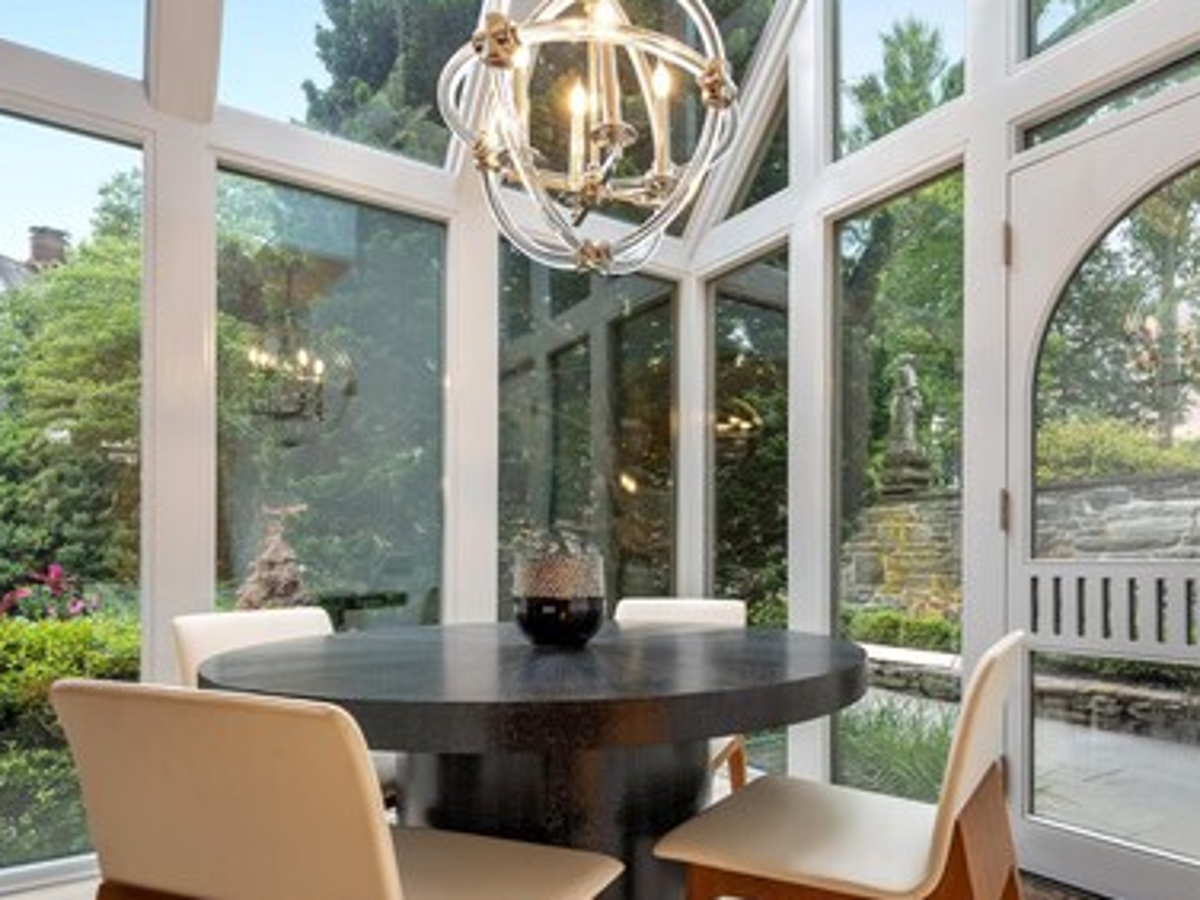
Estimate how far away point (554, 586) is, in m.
1.866
